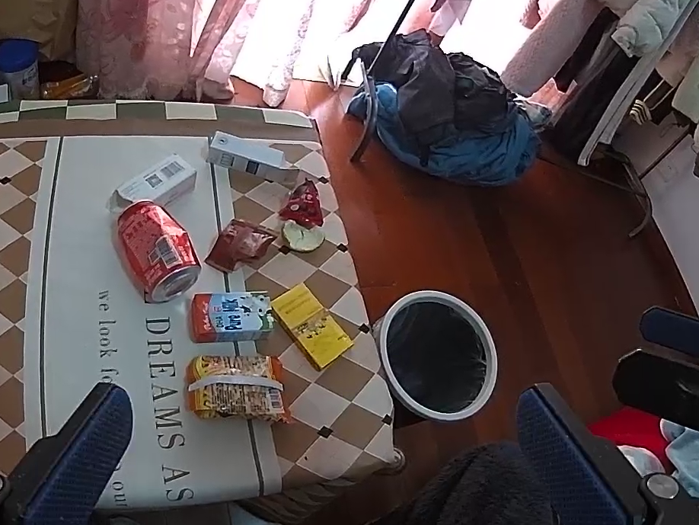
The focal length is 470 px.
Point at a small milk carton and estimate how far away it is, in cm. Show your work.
Location: (231, 318)
Edges: (190, 319), (270, 314)
Size in pixels = √((270 − 190)² + (319 − 314)²) = 80 px
True size ≈ 8.8 cm
Distance = focal length × true size ÷ size in pixels = 470 × 8.8 ÷ 80 = 51.7 cm
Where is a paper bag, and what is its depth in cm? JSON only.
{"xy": [22, 16], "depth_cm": 95.2}
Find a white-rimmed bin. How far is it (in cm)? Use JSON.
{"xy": [438, 360], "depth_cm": 92.2}
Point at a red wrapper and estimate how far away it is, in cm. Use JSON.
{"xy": [305, 204], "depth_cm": 61.6}
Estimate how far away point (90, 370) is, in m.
0.439
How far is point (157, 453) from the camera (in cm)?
42.0
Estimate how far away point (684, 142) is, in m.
1.555
